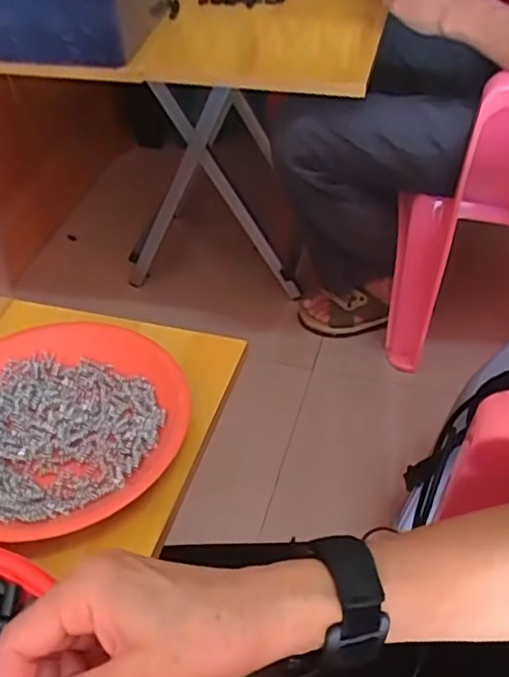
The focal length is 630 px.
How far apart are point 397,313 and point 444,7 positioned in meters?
0.470

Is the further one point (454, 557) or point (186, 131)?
point (186, 131)

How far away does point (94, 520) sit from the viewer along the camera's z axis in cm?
39.5

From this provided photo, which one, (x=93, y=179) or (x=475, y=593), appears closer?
(x=475, y=593)

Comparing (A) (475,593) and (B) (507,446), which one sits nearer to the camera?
(A) (475,593)

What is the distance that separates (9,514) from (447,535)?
0.278 metres

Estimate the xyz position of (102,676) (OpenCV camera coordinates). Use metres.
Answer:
(-0.063, 0.141, 0.242)

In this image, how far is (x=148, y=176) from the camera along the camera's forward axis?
1.871 metres

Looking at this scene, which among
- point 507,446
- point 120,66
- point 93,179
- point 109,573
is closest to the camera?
point 109,573

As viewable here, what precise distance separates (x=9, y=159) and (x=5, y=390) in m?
1.203

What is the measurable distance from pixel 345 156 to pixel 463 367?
0.458 metres

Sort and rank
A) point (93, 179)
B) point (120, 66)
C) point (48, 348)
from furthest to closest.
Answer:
1. point (93, 179)
2. point (120, 66)
3. point (48, 348)

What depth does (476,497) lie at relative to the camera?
0.490 m

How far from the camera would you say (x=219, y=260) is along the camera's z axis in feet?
5.581

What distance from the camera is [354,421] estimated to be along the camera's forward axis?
1.161m

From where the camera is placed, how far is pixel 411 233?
1.103 m

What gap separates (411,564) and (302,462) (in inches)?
33.67

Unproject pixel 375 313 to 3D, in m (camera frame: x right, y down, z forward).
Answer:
(0.239, -0.035, 1.268)

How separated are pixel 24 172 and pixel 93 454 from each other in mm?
1319

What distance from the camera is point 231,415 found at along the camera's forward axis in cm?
117.4

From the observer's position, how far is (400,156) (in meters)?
0.953

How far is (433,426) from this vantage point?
112.5 centimetres

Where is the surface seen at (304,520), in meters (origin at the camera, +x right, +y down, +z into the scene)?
(0.089, 0.326, 1.070)
